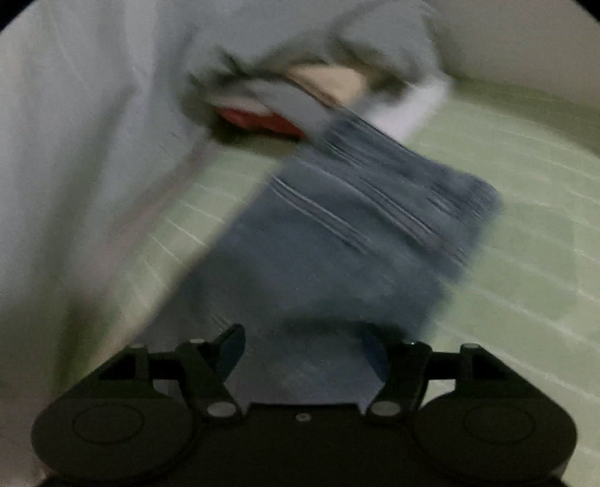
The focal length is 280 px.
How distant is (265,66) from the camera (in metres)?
0.256

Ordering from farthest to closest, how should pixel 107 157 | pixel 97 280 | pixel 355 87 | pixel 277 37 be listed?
pixel 97 280 > pixel 107 157 > pixel 355 87 > pixel 277 37

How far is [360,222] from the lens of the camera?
23.2 centimetres

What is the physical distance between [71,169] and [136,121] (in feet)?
0.397

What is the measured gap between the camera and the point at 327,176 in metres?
0.265

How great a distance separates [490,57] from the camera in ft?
0.863

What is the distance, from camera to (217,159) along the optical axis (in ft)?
1.541

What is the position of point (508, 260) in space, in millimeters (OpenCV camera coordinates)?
(167, 1, 185)

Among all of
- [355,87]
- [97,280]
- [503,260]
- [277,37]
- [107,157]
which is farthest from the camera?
[97,280]

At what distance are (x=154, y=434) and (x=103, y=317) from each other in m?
0.468

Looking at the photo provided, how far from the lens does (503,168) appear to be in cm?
22.7

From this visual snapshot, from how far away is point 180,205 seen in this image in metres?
0.437

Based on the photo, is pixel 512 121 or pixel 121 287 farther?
pixel 121 287

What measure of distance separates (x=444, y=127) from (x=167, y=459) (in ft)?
1.241

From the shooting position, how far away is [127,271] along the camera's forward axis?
1.360 ft

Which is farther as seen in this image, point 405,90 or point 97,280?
point 97,280

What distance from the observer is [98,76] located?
0.807ft

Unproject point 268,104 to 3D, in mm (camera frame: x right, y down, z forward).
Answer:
(-41, -182, 293)

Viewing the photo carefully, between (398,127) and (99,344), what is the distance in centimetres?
55.1

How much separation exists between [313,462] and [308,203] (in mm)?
231

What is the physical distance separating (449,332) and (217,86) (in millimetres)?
393

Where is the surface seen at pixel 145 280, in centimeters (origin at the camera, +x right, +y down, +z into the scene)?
(-23.8, 3.2, 37.6)

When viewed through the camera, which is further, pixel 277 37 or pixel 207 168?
pixel 207 168
